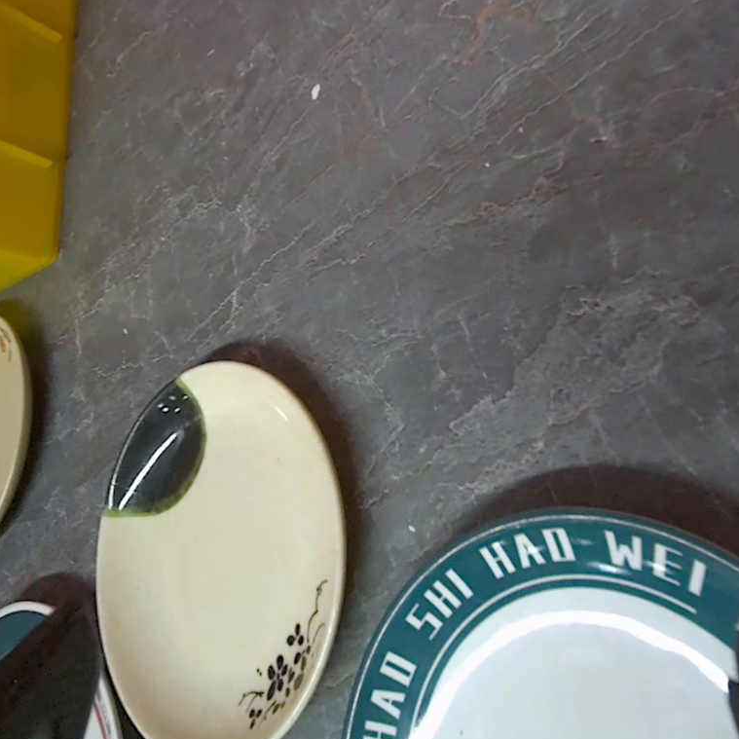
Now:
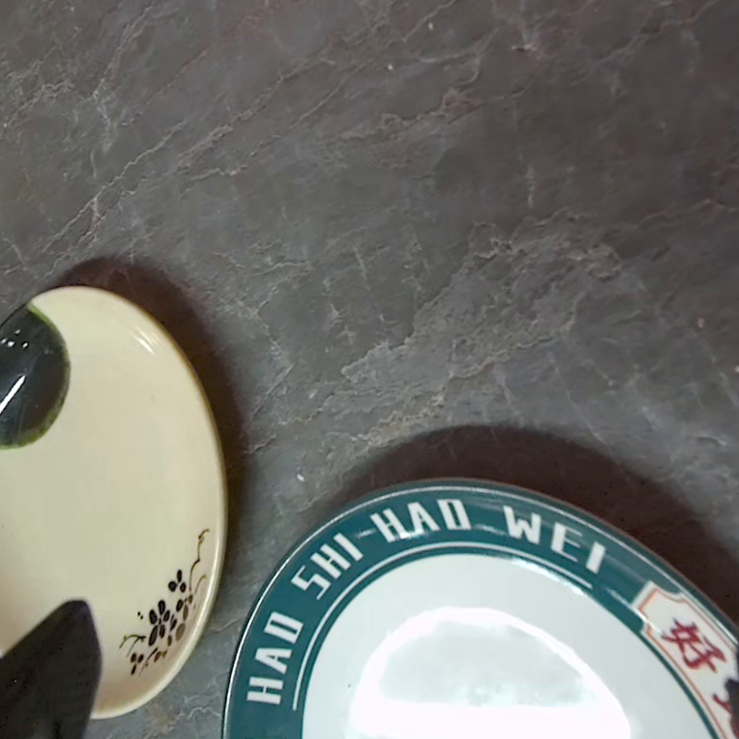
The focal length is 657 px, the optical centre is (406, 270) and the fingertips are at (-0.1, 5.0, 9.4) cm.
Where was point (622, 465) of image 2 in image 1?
[717, 496]
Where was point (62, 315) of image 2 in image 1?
[205, 389]
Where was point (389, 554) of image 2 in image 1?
[498, 590]
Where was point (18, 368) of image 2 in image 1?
[167, 434]
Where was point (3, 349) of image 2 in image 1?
[159, 414]
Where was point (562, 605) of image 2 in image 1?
[667, 632]
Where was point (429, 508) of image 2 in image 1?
[535, 540]
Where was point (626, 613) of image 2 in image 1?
[730, 635]
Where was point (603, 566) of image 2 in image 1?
[704, 587]
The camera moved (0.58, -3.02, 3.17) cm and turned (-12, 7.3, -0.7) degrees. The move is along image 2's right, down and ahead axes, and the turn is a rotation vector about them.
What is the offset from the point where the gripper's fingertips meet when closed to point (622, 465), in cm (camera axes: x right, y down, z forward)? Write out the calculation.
Same point in image 1: (717, 496)
Lens distortion: small
Corrected for the turn = (717, 496) rotated by (12, -7.3, 0.7) degrees = (606, 346)
Parallax in y = 346 - 465 = -119 px
Pixels from centre = 346 - 270 = 76 px
Depth = (focal length · move down - pixels from centre · move ahead) / parallax = (657 · (-3.02) - 76 · 3.17) / (-119) = (-1984.14 - 240.92) / (-119) = -2225.06 / (-119) = 18.7 cm
Right of the camera ≈ 6.2 cm
Down from the camera ≈ 5.2 cm
Offset = (right, down, depth) - fingertips = (6.2, 5.2, 18.7) - (-0.1, 5.0, 9.4) = (6.3, 0.2, 9.3) cm
Between the fingers? no
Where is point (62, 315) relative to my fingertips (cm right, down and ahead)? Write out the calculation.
Same point in image 1: (205, 389)
Lens distortion: small, but non-square pixels can throw off triangulation
Depth by eye ≈ 26.9 cm
Right of the camera = (x - centre x) · depth / focal length = (62 - 406) · 26.9 / 657 = -14.1 cm
Down from the camera = (y - centre y) · depth / focal length = (315 - 270) · 26.9 / 657 = 1.8 cm
Offset = (right, down, depth) - fingertips = (-14.1, 1.8, 26.9) - (-0.1, 5.0, 9.4) = (-14.0, -3.2, 17.5) cm
Between the fingers? no
